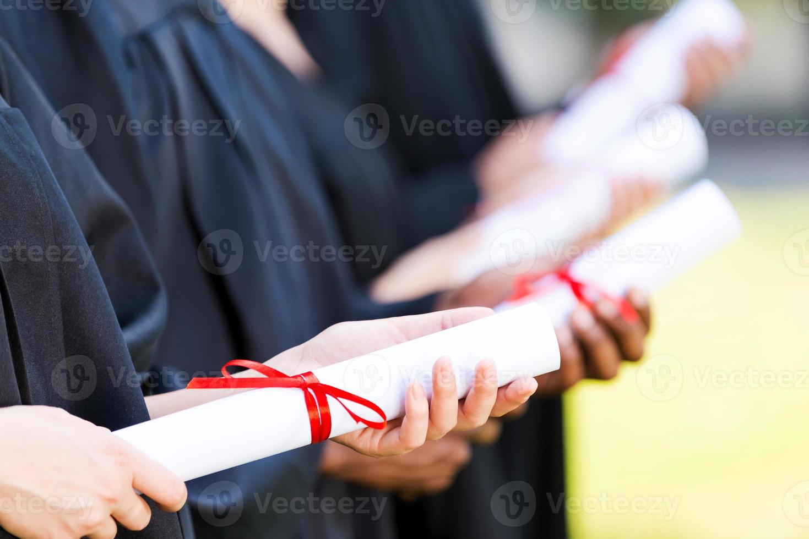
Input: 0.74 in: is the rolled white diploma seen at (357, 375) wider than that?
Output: yes
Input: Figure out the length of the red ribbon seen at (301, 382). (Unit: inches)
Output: 4 in
